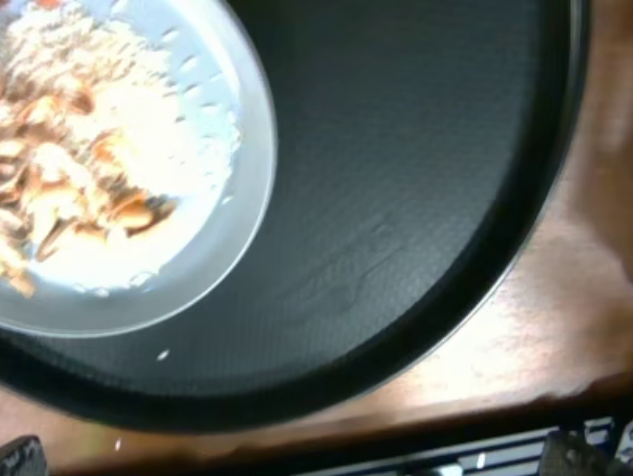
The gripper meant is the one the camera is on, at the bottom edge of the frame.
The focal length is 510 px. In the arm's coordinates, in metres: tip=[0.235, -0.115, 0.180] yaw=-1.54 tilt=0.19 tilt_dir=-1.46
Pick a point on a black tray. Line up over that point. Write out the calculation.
Black tray: pixel (426, 86)
Spot straight below the gripper: (227, 193)
Gap right in the picture ≈ 0.104 m
Gap up in the picture ≈ 0.053 m
Picture right, in the arm's axes = (cos(yaw), sin(yaw)) = (cos(-1.54), sin(-1.54)) = (0.031, -1.000)
Picture up, in the arm's axes = (-sin(yaw), cos(yaw)) = (1.000, 0.031)
Move = gap right × picture right + gap up × picture up = 0.104 × (0.031, -1.000) + 0.053 × (1.000, 0.031) = (0.056, -0.102) m
Goal = tip + move = (0.235, -0.115) + (0.056, -0.102) = (0.291, -0.217) m
Length of the move = √(0.056² + (-0.102)²) = 0.116 m
Lined up before the move (within 0.02 m)? 0.116 ≥ 0.02, so no
